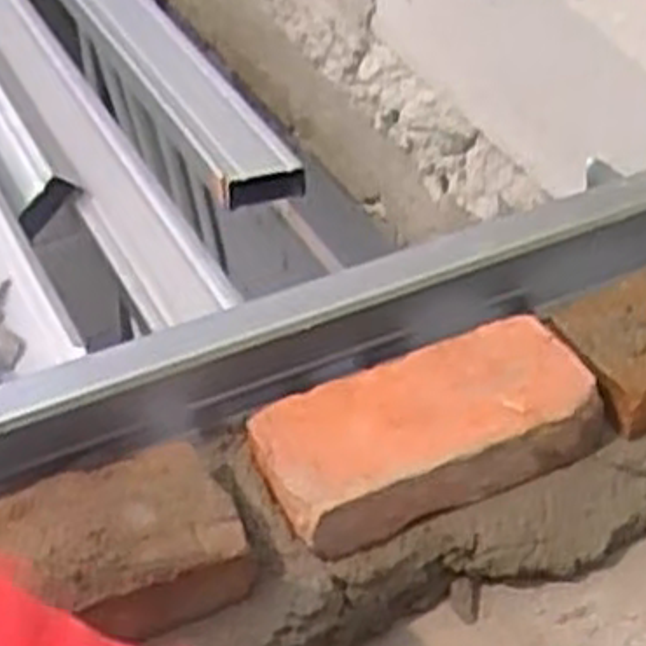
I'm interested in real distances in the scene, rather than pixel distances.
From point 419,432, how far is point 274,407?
0.08 meters

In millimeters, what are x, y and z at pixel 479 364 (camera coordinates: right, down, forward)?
(87, 23, 674)

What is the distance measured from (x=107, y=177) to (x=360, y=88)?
0.914 ft

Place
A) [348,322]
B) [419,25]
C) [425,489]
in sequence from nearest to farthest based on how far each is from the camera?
[425,489] < [348,322] < [419,25]

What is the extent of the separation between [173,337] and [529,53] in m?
0.49

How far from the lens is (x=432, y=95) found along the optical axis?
1161 millimetres

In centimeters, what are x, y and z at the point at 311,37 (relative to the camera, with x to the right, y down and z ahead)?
(-1.0, -29.9, 131.6)

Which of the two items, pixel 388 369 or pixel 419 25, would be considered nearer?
pixel 388 369

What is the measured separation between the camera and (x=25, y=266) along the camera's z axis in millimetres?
997

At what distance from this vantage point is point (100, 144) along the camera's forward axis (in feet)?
3.90

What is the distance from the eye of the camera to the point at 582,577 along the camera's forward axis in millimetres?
647

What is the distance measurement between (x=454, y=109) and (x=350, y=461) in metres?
0.60

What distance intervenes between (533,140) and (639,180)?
325mm

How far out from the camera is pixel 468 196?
1.13 m

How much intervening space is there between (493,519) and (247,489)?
133 mm

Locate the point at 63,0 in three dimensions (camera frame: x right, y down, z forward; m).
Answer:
(-0.283, -0.353, 1.403)

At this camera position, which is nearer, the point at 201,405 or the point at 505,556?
the point at 505,556

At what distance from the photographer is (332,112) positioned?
52.37 inches

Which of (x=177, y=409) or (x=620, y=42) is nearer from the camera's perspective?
(x=177, y=409)

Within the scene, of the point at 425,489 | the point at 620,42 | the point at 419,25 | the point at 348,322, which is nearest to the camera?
the point at 425,489

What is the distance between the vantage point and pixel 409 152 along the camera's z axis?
3.888ft

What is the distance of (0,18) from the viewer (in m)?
1.42

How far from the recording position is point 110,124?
1.23 meters
